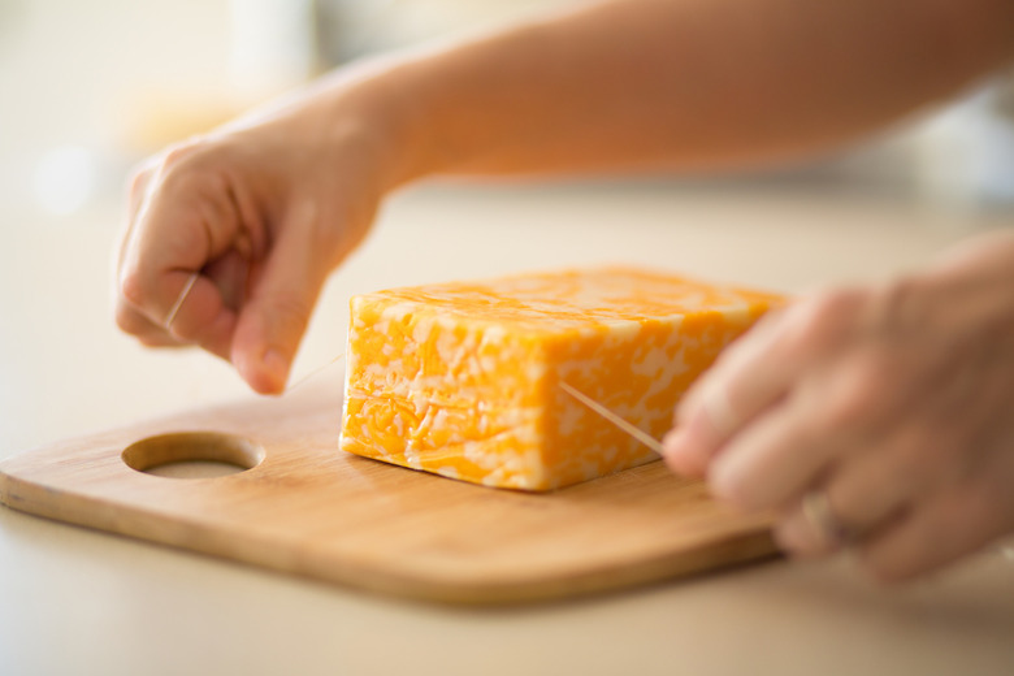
Compared with the finger hole in cutting board, is the point at (x=664, y=27) farther from the camera?

yes

I want the one farther from the camera, the block of cheese or the point at (x=312, y=111). Answer in a sentence.

Between the point at (x=312, y=111) and the block of cheese, the one that lies farther from the camera is the point at (x=312, y=111).

From the camera, how far is the point at (x=771, y=107)? Answer in a sentence.

From the lens, the point at (x=771, y=107) is about 72.5 centimetres away.

How far away does the point at (x=557, y=462) sit from the point where this was shot? Answer in a sentence.

The z-distance from the camera to the point at (x=557, y=462) is 51.8 centimetres.

